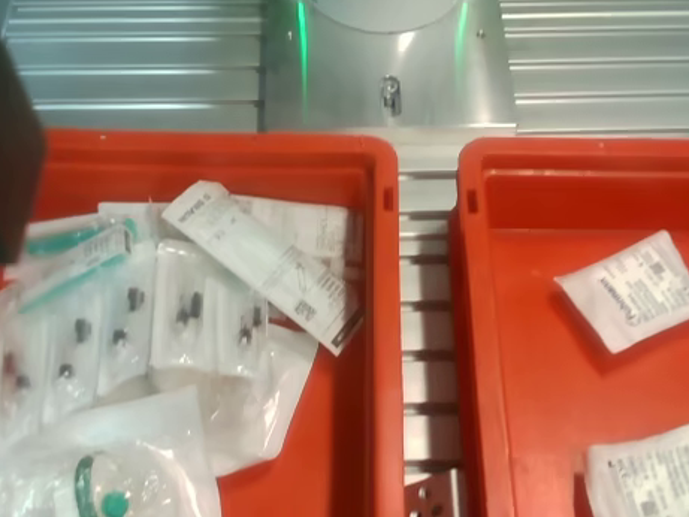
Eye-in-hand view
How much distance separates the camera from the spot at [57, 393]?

54.0 cm

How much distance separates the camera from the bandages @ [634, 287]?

61.3 cm

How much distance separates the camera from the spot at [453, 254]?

63.0 cm

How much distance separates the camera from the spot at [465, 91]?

75.0 cm

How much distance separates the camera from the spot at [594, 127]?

73.6 cm

